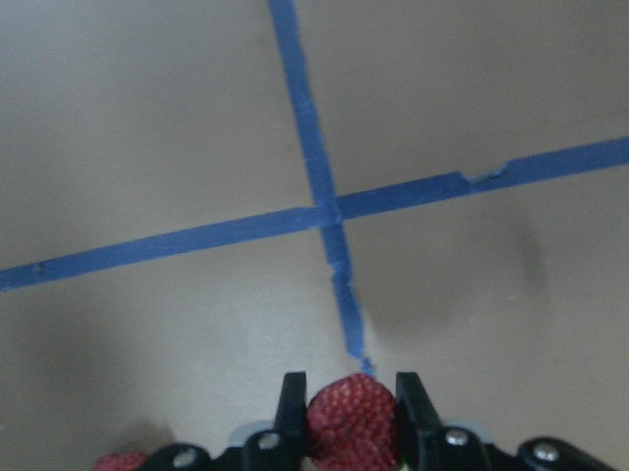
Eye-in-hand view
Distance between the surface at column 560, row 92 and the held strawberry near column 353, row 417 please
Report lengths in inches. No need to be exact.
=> 5 inches
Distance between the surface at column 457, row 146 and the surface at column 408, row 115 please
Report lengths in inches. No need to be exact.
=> 1 inch
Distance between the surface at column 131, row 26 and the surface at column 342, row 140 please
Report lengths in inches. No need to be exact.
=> 4 inches
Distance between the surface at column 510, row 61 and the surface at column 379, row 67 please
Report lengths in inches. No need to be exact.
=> 2 inches
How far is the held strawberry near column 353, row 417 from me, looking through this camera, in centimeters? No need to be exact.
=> 13 centimeters
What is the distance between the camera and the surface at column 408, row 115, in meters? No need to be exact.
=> 0.18 meters
